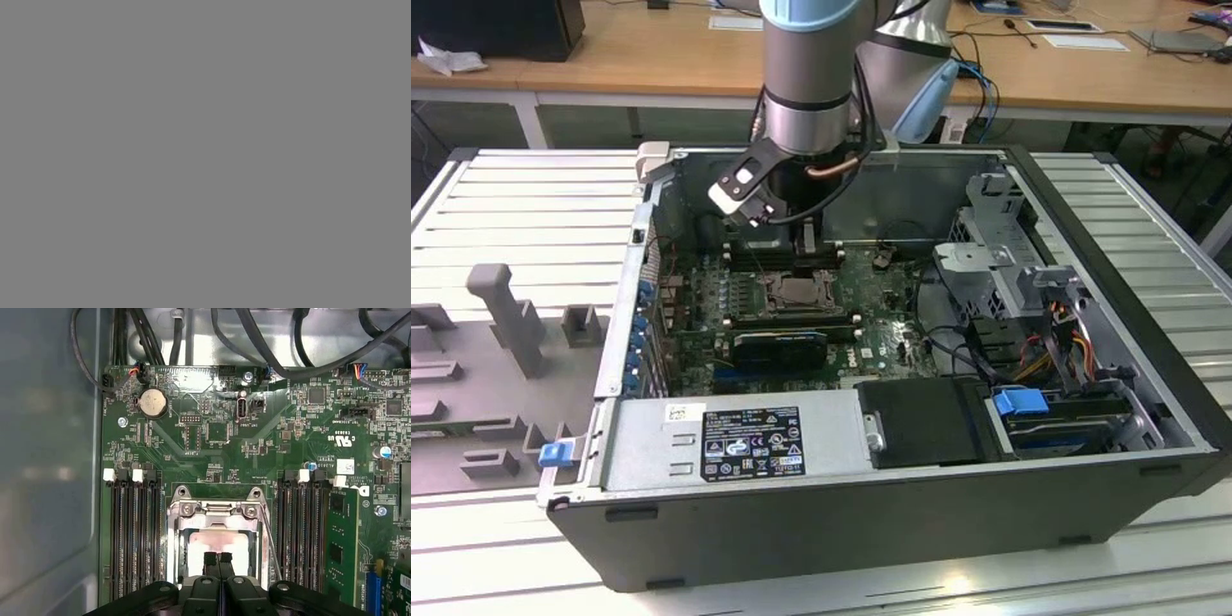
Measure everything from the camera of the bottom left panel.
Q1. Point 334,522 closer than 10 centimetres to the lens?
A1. No.

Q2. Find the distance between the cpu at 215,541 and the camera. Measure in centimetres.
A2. 18.2 centimetres.

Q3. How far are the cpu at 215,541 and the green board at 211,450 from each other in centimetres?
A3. 6.6 centimetres.

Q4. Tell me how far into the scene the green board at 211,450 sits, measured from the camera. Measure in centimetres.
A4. 19.2 centimetres.

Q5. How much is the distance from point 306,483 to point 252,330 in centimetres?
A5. 10.8 centimetres.

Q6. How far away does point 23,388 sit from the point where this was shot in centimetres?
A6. 11.3 centimetres.

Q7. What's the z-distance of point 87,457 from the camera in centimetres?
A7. 17.8 centimetres.

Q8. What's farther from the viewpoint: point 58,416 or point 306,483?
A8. Point 306,483.

